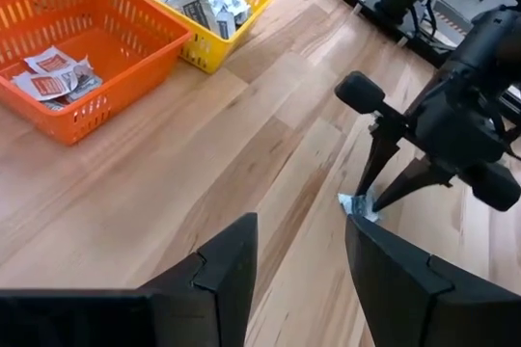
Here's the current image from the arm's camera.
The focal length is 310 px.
> Operator question: how far should I jog the arm left/right and up/down to center on the yellow basket at <206, 49>?
A) 8cm right, then 7cm up
B) 8cm left, then 7cm up
C) 8cm right, then 7cm down
D) 8cm left, then 7cm down
B)
> Tell me how far the end effector's fingertips are from the orange basket at <123, 33>.
A) 86cm
B) 18cm
C) 31cm
D) 51cm
C)
> What is the projected distance from the fingertips to the yellow basket at <206, 49> along the approach direction?
A) 25cm
B) 12cm
A)
